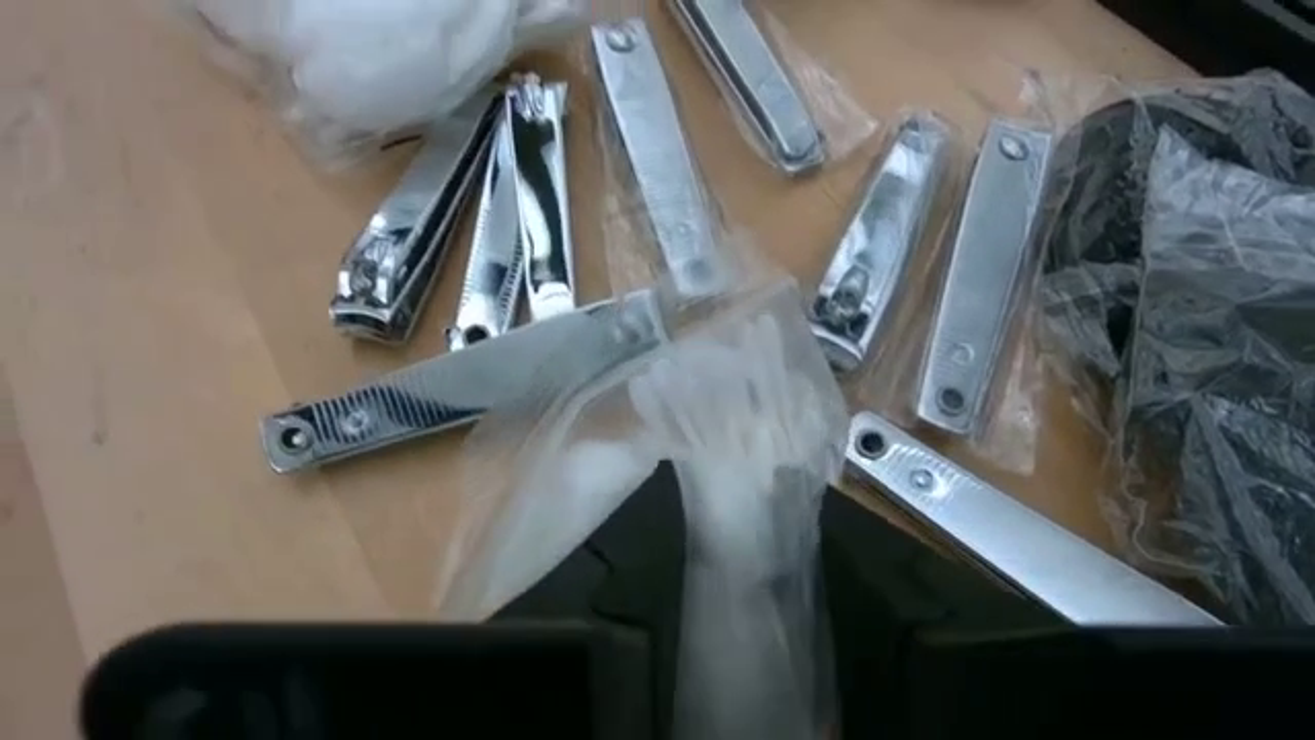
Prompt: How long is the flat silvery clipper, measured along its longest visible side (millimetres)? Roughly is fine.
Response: 80 mm.

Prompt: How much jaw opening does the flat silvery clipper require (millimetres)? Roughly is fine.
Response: 14 mm.

